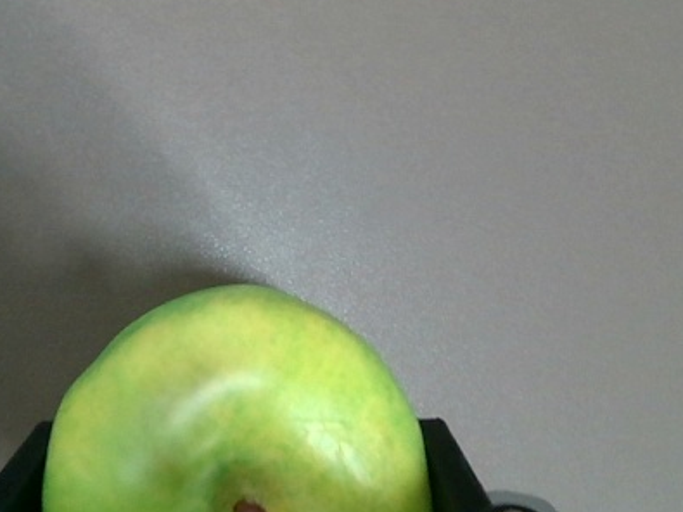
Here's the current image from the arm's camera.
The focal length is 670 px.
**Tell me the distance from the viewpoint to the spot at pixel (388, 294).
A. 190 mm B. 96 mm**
A. 190 mm

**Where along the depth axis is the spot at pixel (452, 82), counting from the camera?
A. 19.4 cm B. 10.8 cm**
A. 19.4 cm

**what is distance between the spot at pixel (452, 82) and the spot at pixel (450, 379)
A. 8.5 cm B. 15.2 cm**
A. 8.5 cm

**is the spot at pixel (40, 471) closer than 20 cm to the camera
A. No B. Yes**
B. Yes

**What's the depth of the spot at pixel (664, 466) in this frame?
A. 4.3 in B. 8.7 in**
B. 8.7 in

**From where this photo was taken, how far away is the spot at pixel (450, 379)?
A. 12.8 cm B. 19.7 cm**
B. 19.7 cm

